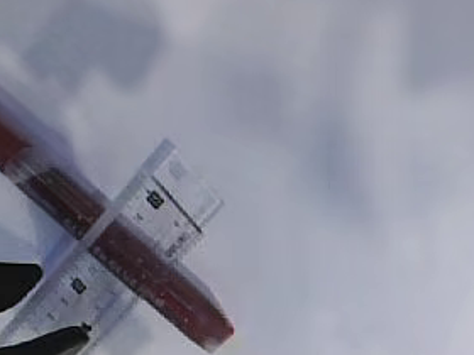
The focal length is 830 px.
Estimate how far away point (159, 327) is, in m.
0.304
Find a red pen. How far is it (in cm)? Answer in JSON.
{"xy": [33, 173], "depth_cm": 29.2}
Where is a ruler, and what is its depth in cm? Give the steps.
Pixel: (171, 207)
Edges: (46, 275), (107, 333)
Size in pixels = sqrt((107 - 46)^2 + (333 - 275)^2) = 84 px
Physical size: about 3.1 cm
Depth = focal length * physical size / size in pixels = 830 * 3.1 / 84 = 30.6 cm
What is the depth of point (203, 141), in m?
0.279
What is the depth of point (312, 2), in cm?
25.4
